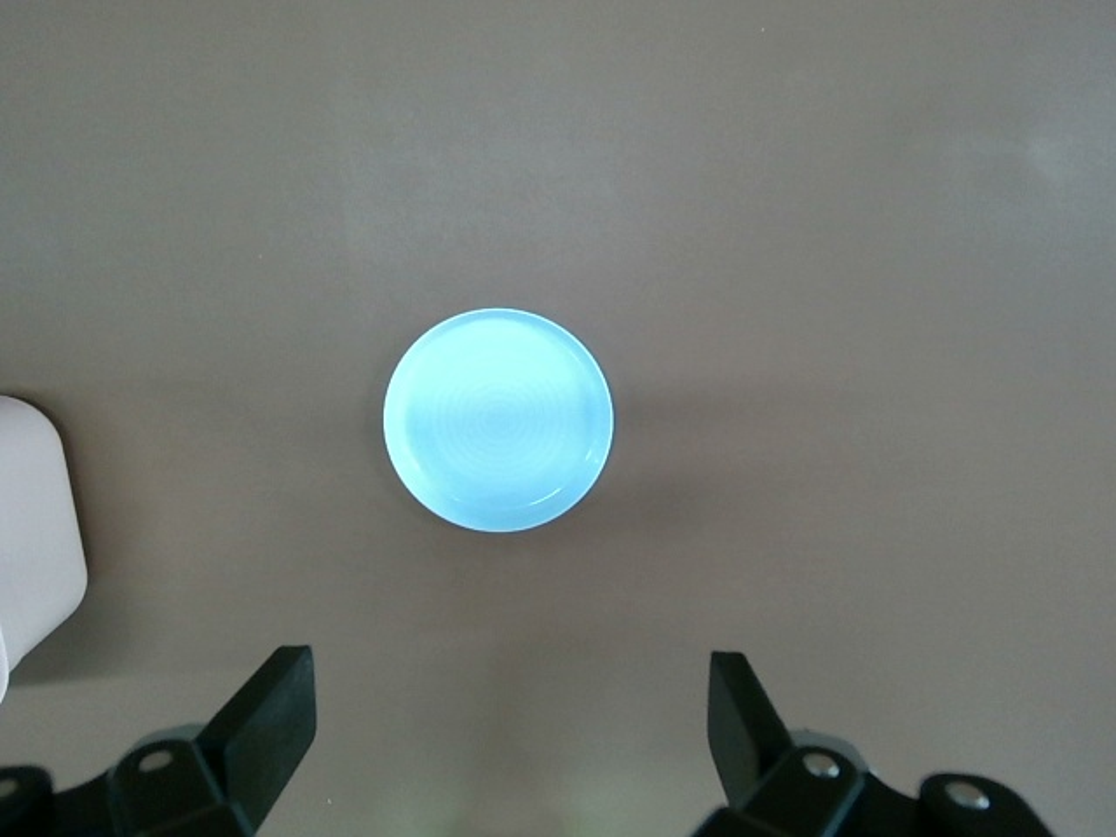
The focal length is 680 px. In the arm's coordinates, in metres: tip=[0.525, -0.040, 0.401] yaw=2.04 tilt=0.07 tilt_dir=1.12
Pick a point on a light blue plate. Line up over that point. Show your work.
Light blue plate: pixel (497, 405)
Going straight down, the gripper lands at: (522, 410)
Error right in the picture ≈ -0.020 m
Error up in the picture ≈ 0.005 m
Picture right, in the arm's axes = (cos(yaw), sin(yaw)) = (cos(2.04), sin(2.04)) = (-0.452, 0.892)
Picture up, in the arm's axes = (-sin(yaw), cos(yaw)) = (-0.892, -0.452)
Move = error right × picture right + error up × picture up = -0.020 × (-0.452, 0.892) + 0.005 × (-0.892, -0.452) = (0.005, -0.020) m
Goal = tip + move = (0.525, -0.040) + (0.005, -0.020) = (0.530, -0.060) m
Length of the move = √(0.005² + (-0.020)²) = 0.021 m
Lined up to begin with (within 0.02 m)? 0.021 ≥ 0.02, so no
